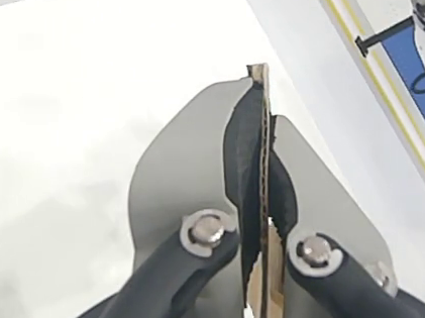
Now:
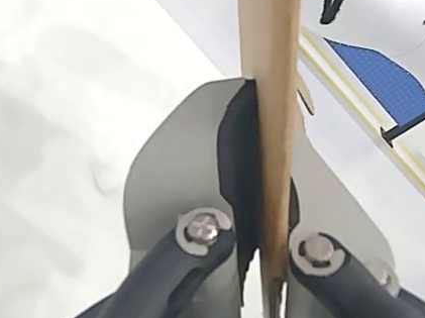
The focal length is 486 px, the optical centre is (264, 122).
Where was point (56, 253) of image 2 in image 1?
hidden
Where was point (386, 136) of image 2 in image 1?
out of view
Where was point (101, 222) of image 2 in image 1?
hidden
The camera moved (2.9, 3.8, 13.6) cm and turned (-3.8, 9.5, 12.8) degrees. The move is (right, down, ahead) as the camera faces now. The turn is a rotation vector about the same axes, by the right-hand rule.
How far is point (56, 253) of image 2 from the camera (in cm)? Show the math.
Match in image 1: hidden, so can't triangulate
Depth by eye ≈ 34.6 cm
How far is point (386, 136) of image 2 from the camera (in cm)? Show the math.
Match in image 1: out of view, so can't triangulate
Depth by eye ≈ 343.5 cm
